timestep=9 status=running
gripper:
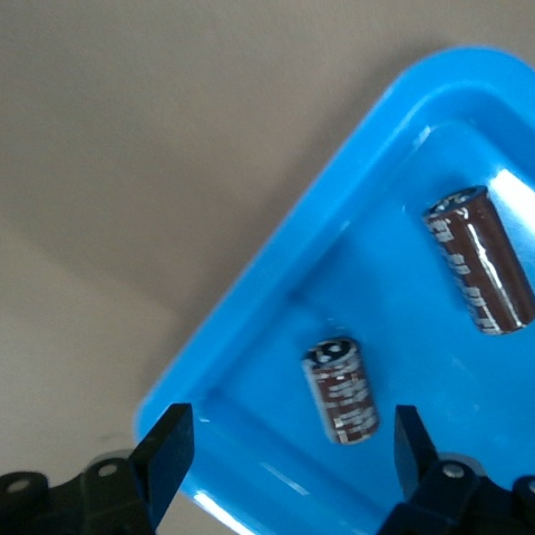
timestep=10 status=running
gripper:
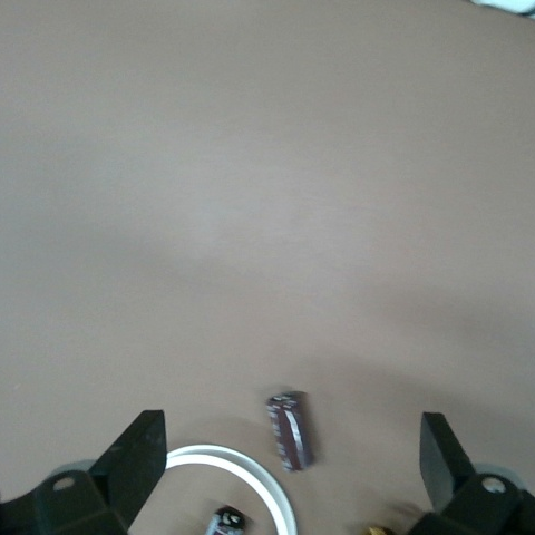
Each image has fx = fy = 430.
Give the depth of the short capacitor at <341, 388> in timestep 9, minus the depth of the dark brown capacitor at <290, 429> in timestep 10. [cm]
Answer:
-16.3 centimeters
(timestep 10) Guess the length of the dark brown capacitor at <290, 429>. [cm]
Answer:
6.6 centimeters
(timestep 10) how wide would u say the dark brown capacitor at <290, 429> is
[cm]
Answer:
2.8 centimeters
